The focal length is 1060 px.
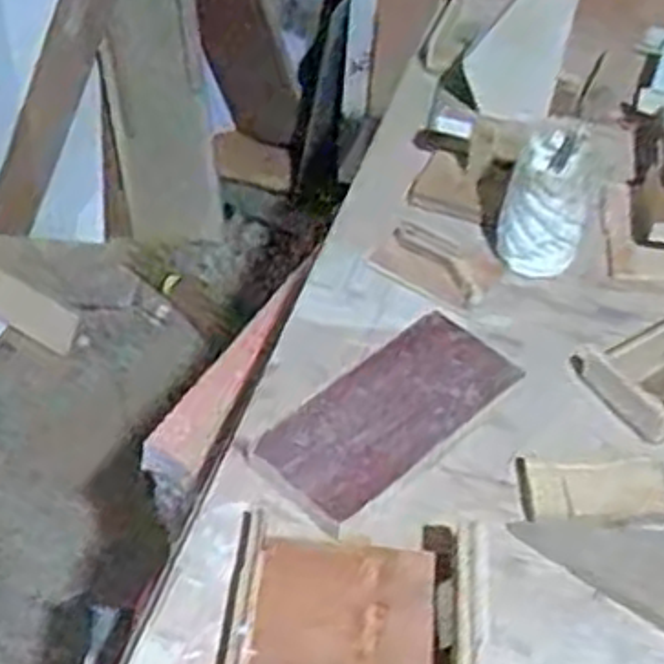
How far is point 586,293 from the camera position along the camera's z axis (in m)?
0.860

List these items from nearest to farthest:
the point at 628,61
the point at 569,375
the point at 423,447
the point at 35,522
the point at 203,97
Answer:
1. the point at 423,447
2. the point at 569,375
3. the point at 628,61
4. the point at 35,522
5. the point at 203,97

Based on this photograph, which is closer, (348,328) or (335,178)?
(348,328)

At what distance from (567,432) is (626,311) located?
134 millimetres

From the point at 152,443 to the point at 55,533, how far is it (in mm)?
756

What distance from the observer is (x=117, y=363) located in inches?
75.05

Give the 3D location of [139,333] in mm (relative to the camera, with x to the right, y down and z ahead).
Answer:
(-345, 4, 1903)

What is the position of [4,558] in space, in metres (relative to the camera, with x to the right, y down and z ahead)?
(-0.474, 0.328, 1.504)

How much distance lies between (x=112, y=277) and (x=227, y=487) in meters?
1.270

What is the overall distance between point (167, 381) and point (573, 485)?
1.252 m

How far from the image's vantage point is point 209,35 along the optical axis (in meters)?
2.124

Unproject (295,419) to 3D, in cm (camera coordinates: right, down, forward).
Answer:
(-2.6, 6.3, 75.6)

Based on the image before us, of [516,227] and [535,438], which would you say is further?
[516,227]

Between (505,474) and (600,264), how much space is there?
22.7 centimetres

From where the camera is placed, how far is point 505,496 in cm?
73.2

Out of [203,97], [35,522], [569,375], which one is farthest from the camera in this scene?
[203,97]

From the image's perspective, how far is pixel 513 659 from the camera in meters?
0.632

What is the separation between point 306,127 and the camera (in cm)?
206.1

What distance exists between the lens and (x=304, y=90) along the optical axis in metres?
2.059

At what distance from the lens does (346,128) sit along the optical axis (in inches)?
77.08

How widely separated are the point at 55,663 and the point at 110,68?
1.122 metres

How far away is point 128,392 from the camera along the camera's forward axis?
74.75 inches

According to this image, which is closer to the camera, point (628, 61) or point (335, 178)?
point (628, 61)
